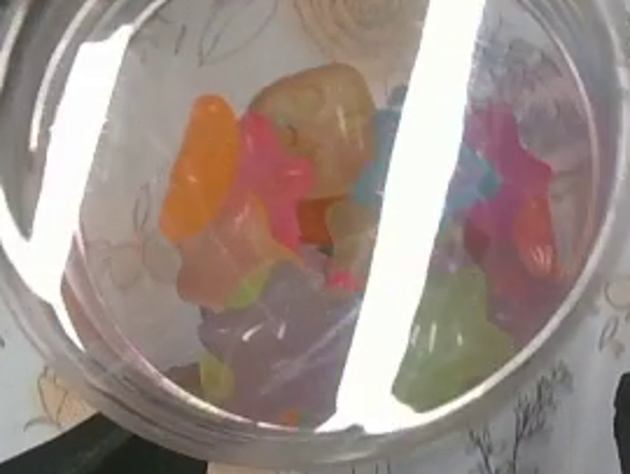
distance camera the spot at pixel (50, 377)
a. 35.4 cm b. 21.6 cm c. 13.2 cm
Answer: b.
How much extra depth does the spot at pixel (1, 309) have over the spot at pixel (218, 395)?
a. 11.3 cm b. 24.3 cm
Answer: a.
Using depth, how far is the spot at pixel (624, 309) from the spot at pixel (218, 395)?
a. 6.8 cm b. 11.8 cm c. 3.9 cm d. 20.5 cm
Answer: b.
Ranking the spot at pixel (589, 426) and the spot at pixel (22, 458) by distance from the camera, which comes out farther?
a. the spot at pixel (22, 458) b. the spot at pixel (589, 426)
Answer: b.
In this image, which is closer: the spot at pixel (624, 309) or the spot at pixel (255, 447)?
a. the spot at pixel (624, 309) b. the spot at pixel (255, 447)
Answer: b.
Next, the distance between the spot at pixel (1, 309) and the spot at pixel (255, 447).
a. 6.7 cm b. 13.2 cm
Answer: b.
